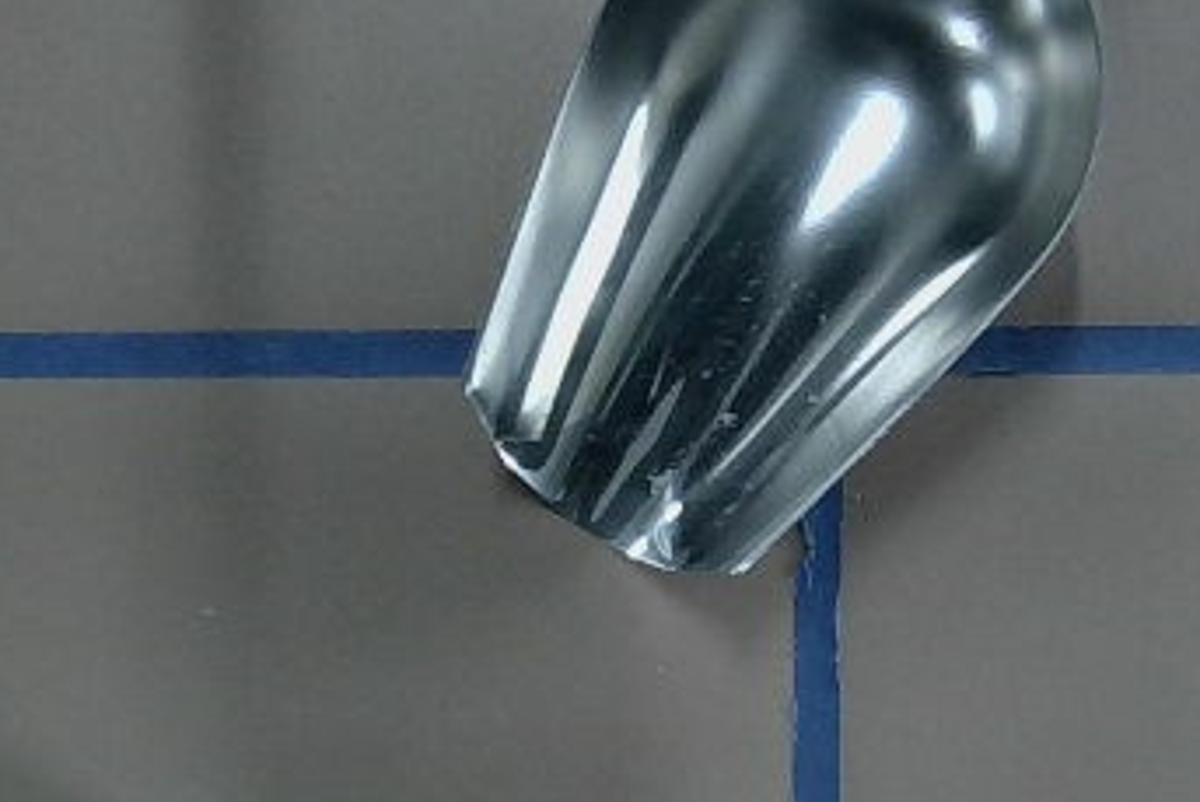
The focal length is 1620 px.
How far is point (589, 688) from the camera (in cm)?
34.7
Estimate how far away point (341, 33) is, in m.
0.350
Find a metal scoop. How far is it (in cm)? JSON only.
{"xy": [830, 127], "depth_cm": 31.6}
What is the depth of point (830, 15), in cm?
31.2
